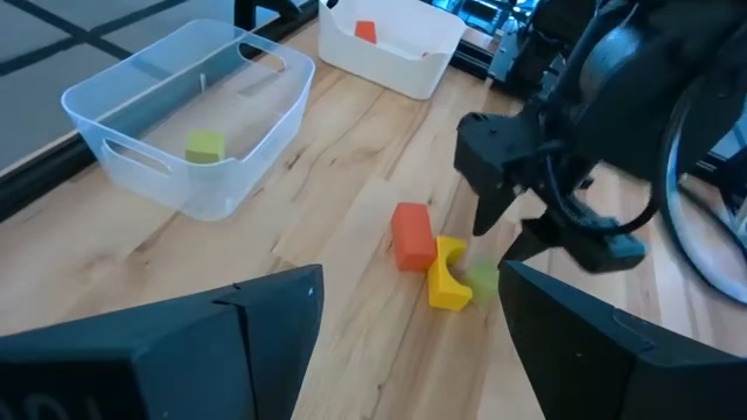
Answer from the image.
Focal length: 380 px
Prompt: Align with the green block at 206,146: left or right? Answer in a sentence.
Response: The side of the gripper that the green block at 206,146 is on is the left.

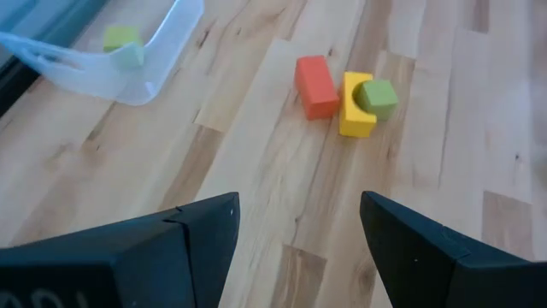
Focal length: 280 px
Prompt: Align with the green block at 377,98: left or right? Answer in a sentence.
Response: The side of the gripper that the green block at 377,98 is on is the right.

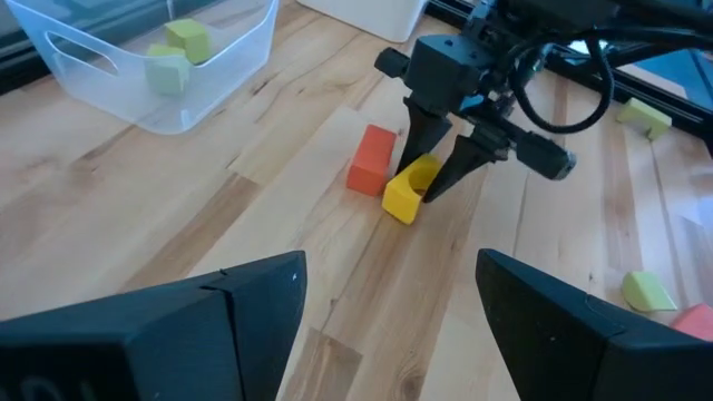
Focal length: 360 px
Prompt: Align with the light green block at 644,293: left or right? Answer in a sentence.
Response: The side of the gripper that the light green block at 644,293 is on is the right.

